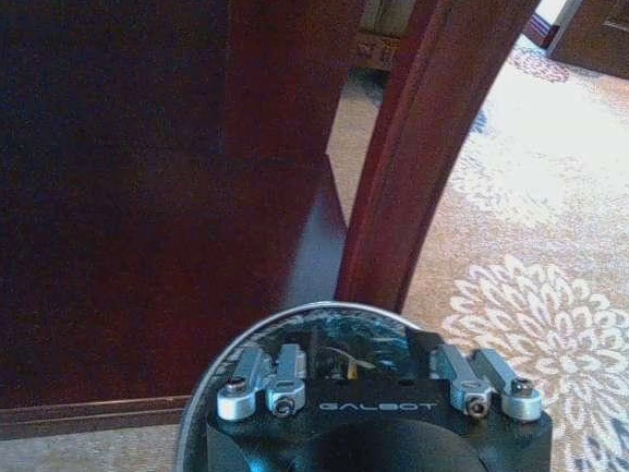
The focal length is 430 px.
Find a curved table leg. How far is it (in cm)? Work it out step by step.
Position in the image: (434, 120)
Endpoints: (380, 110), (462, 147)
Apparent span = √((462 − 380)² + (147 − 110)²) = 90 px
True span ≈ 7.0 cm
Distance from the camera = focal length × true span / apparent span = 430 × 7.0 / 90 = 33.4 cm
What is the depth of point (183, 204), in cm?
62.5
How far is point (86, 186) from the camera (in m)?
0.597
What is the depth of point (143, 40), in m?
0.554
